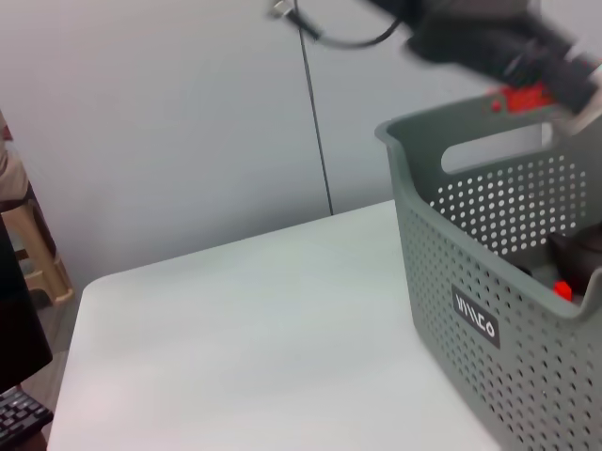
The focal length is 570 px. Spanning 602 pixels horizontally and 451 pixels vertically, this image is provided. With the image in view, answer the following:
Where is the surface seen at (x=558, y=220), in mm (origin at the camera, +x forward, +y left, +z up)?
(560, -245, 9)

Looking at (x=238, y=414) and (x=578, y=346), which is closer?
(x=578, y=346)

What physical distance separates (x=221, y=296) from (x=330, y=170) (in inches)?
11.17

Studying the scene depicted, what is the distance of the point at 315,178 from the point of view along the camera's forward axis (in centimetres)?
84.0

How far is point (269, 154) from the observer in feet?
2.665

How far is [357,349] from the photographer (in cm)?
51.6

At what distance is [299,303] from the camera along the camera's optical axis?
0.605 m

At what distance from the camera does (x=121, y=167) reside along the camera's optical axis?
2.535 feet

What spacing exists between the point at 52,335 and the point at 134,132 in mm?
1567

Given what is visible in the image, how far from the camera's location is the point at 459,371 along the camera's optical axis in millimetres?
415

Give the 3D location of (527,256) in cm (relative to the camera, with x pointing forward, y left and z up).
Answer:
(56.8, -21.9, -2.8)

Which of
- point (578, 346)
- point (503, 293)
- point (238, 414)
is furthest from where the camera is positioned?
point (238, 414)

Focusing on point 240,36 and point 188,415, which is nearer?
point 188,415

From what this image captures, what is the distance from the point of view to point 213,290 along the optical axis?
26.31 inches

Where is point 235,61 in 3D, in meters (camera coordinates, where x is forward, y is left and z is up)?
(0.748, 0.093, 0.220)

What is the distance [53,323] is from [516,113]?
2.048m

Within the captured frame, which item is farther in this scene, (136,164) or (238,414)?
(136,164)

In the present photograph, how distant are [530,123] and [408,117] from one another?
0.121m

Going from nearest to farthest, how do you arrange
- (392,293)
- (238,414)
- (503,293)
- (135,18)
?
(503,293) < (238,414) < (392,293) < (135,18)

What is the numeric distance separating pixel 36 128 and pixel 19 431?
1.316 feet

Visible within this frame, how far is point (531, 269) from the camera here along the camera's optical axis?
573mm

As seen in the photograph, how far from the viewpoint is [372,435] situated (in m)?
0.421

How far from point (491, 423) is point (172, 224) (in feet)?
1.822
